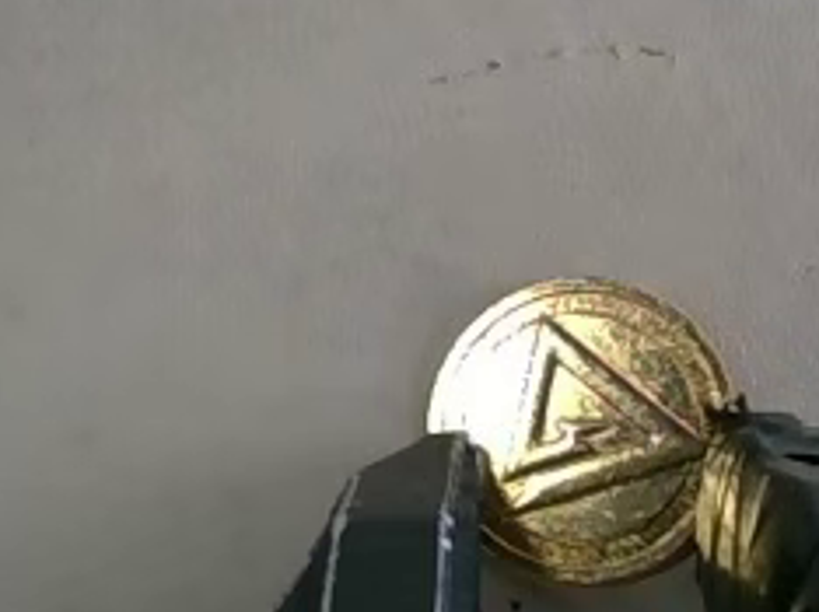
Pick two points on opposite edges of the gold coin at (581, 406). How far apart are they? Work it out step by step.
Physical size ≈ 2.3 cm
Endpoints: (528, 566), (622, 284)
Size in pixels = √((622 - 528)² + (566 - 284)²) = 297 px
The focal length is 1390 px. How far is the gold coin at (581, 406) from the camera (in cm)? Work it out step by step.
Distance from the camera = focal length · physical size / size in pixels = 1390 · 2.3 / 297 = 10.8 cm
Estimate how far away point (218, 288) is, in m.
0.118
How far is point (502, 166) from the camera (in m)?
0.123
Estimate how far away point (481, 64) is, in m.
0.126
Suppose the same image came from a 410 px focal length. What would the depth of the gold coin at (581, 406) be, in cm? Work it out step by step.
Distance from the camera = focal length · physical size / size in pixels = 410 · 2.3 / 297 = 3.2 cm
